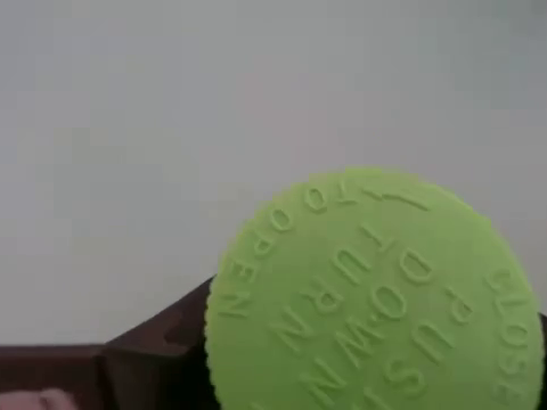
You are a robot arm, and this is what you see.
<question>How much distance separates the camera from point <483, 202>? Round it.</question>
<answer>About 6 inches</answer>
<question>What's the straight distance from point <114, 331> over to point <483, 202>? Round it.</question>
<answer>About 6 inches</answer>
<question>Camera distance of point <458, 167>? Round it.</question>
<answer>About 6 inches</answer>
